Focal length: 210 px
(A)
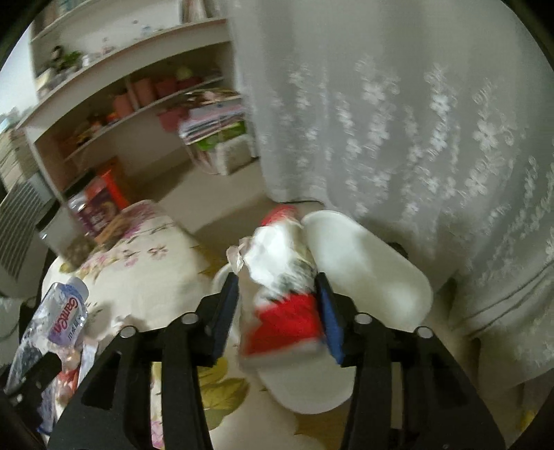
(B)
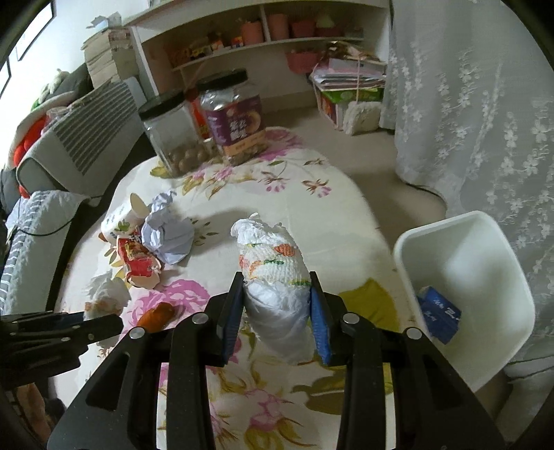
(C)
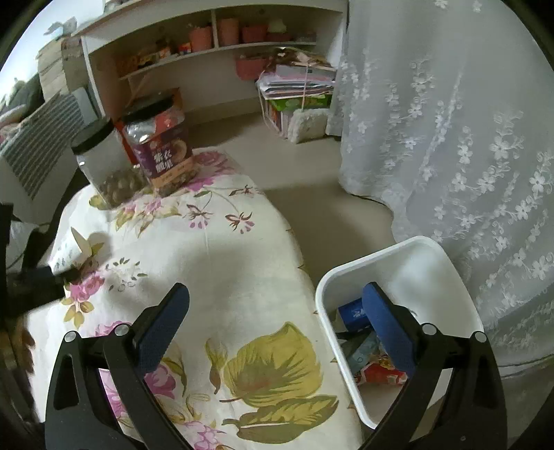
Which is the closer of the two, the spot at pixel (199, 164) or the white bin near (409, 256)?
the white bin near (409, 256)
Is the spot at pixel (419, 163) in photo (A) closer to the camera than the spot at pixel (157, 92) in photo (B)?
yes
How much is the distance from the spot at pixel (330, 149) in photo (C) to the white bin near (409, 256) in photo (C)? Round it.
0.69 m
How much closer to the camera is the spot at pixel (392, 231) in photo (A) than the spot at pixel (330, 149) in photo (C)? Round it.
0.39 m
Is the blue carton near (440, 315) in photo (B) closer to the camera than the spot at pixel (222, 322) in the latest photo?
no
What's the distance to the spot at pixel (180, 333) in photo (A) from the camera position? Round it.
0.06 m
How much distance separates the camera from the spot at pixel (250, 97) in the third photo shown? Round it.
1.07 m
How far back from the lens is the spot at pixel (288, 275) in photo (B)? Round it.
0.10 m
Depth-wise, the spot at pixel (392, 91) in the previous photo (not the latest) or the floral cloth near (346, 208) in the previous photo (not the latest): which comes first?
the floral cloth near (346, 208) in the previous photo (not the latest)
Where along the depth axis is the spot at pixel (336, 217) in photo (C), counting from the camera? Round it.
0.64 m
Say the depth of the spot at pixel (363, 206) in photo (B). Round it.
0.28 m
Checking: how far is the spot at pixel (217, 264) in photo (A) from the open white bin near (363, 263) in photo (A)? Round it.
0.23 m
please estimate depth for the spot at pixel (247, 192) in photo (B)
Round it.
0.32 m
